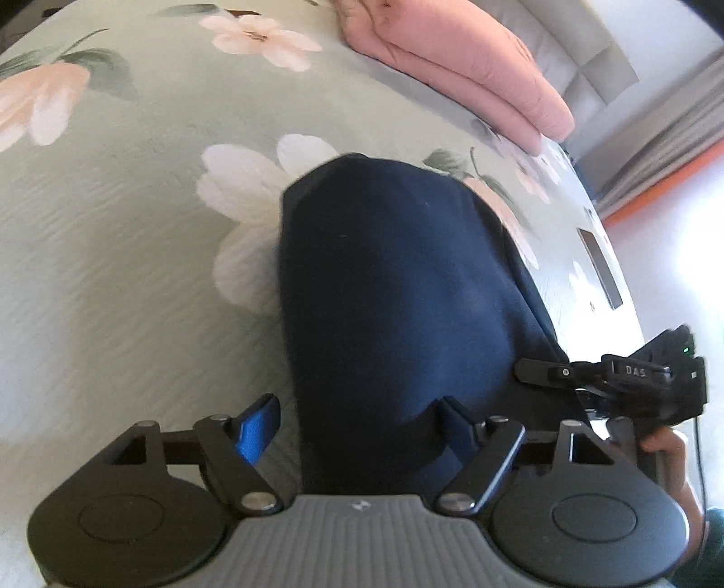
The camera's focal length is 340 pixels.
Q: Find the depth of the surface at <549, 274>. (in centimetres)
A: 52.3 cm.
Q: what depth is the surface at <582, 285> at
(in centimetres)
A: 62.2 cm.
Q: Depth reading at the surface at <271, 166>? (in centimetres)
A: 26.3 cm.
